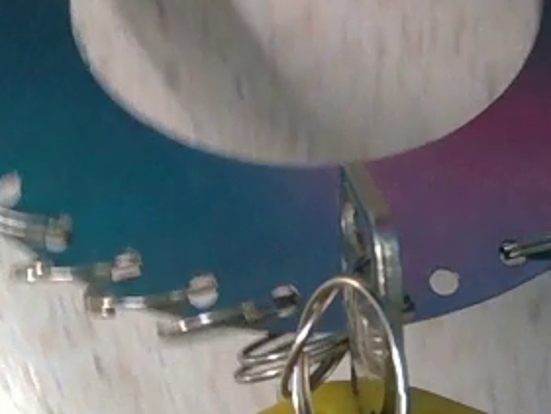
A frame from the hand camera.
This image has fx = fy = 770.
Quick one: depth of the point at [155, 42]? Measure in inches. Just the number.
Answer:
7.1
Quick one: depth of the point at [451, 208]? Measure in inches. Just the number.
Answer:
5.7
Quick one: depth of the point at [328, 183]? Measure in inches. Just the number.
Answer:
5.7
